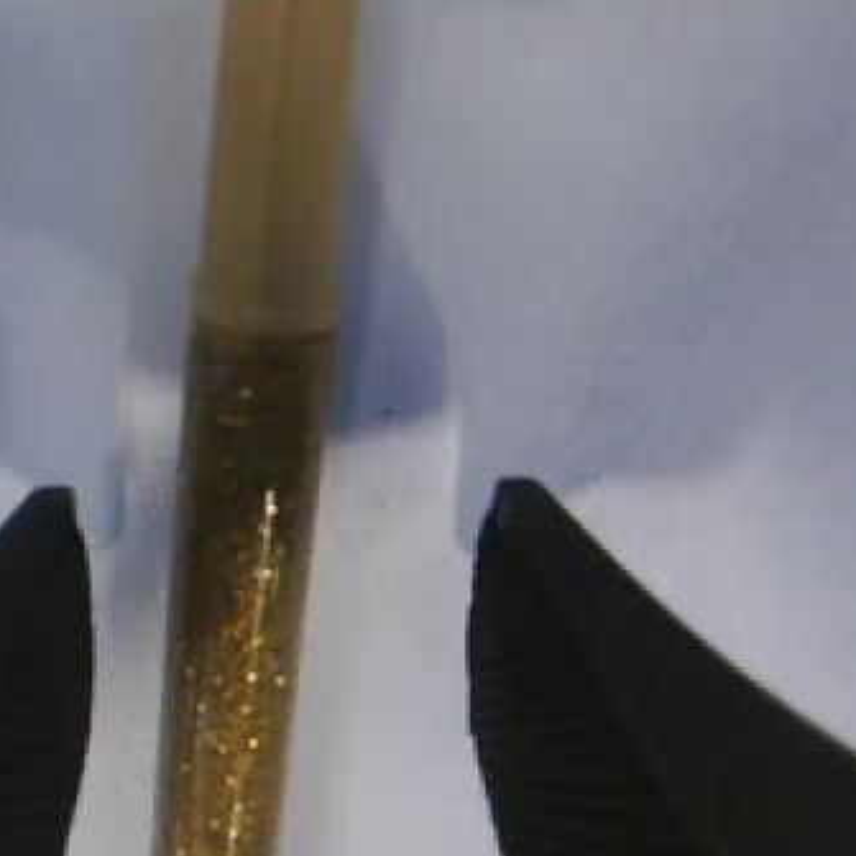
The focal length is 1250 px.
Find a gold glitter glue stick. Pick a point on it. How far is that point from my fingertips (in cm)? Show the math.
Where the fingertips would meet: pixel (271, 519), depth ~ 12.1 cm
Gold glitter glue stick: pixel (241, 640), depth ~ 12.4 cm
Forward = object depth - fingertip depth = 12.4 - 12.1 = 0.3 cm
Right of the fingertips ~ -0.3 cm
Down from the fingertips ~ 1.3 cm
Distance = sqrt(forward**2 + right**2 + down**2) = sqrt(0.3**2 + (-0.3)**2 + 1.3**2) = 1.4 cm
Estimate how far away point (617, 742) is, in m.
0.08
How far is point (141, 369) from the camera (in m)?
0.13
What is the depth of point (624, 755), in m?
0.08
